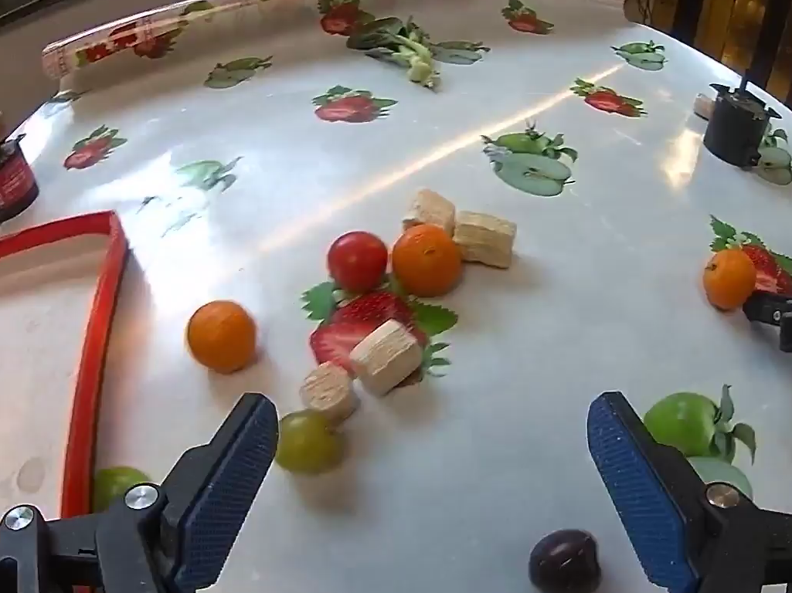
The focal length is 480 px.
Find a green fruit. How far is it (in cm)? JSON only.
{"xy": [680, 421], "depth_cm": 20.4}
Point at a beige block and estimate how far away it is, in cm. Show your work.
Position in the image: (388, 355)
Edges: (359, 379), (412, 335)
Span in pixels = √((412 - 359)² + (379 - 335)²) = 69 px
True span ≈ 3.2 cm
Distance = focal length × true span / span in pixels = 480 × 3.2 / 69 = 22.3 cm
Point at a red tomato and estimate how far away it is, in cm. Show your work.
Position in the image: (358, 254)
Edges: (357, 232), (357, 293)
Span in pixels = 293 - 232 = 61 px
True span ≈ 3.4 cm
Distance = focal length × true span / span in pixels = 480 × 3.4 / 61 = 26.8 cm
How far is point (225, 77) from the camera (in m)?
0.507
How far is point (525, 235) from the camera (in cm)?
29.7
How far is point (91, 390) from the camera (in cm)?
19.7
